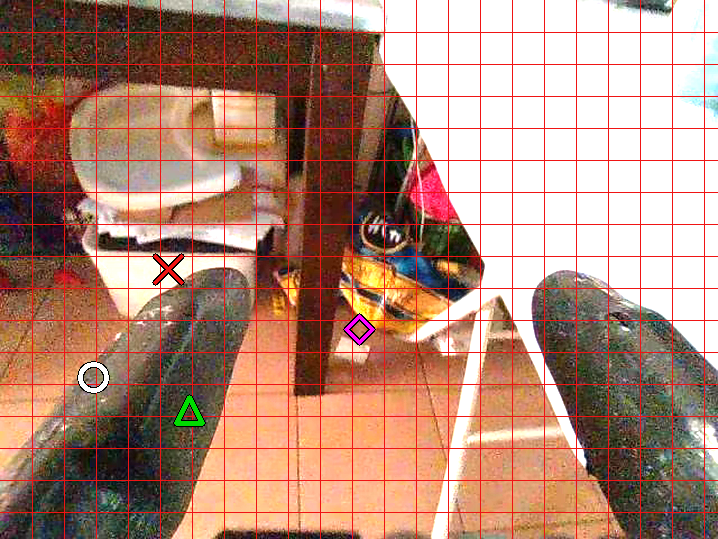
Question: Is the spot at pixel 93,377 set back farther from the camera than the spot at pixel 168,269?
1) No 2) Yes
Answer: 1) No

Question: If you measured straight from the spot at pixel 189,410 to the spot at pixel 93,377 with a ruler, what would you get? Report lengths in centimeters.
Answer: 1.4 centimeters

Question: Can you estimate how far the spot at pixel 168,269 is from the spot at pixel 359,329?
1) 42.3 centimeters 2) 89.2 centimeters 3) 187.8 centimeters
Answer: 1) 42.3 centimeters

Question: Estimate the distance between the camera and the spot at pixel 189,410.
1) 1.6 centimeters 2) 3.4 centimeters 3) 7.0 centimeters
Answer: 3) 7.0 centimeters

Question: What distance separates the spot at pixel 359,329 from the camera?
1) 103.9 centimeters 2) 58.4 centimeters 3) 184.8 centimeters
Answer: 1) 103.9 centimeters

